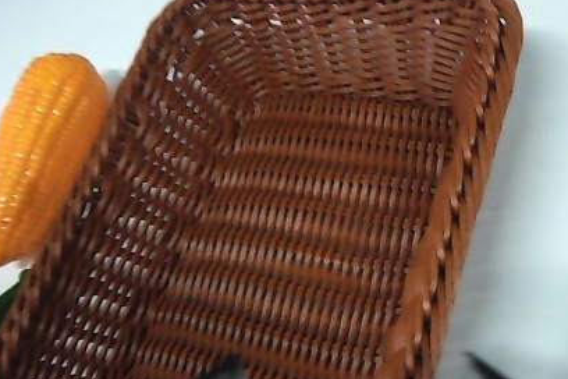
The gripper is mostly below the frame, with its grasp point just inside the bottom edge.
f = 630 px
- Which of the brown wicker basket at [273, 208] and the corn at [53, 117] is closer to the fingertips?
- The brown wicker basket.
